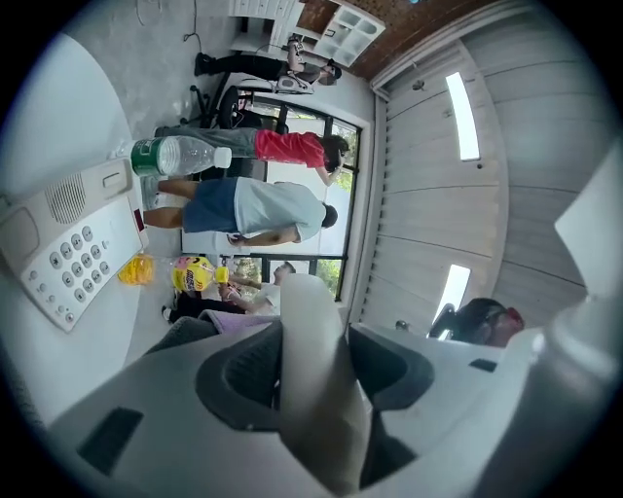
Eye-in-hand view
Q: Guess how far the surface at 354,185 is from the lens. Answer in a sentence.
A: The z-distance from the camera to the surface at 354,185 is 270 centimeters.
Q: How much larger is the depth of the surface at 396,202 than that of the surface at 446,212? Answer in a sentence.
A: The depth gap between the surface at 446,212 and the farther surface at 396,202 is 75 centimeters.
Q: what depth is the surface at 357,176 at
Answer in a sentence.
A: The surface at 357,176 has a depth from the camera of 265 centimeters.
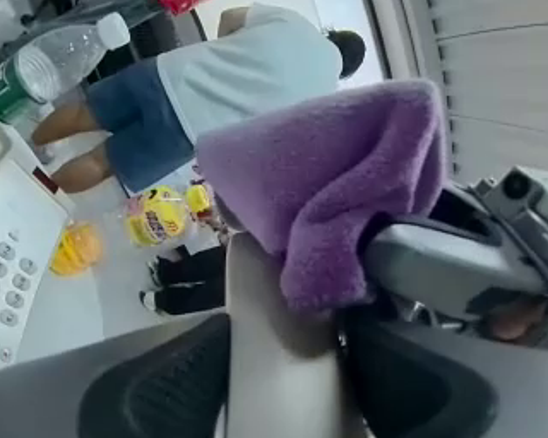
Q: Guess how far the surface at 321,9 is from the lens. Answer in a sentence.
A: The z-distance from the camera to the surface at 321,9 is 193 centimeters.
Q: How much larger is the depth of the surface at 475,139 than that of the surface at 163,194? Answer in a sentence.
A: The depth gap between the surface at 163,194 and the farther surface at 475,139 is 171 centimeters.
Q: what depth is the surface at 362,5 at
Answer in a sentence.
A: The surface at 362,5 has a depth from the camera of 196 centimeters.
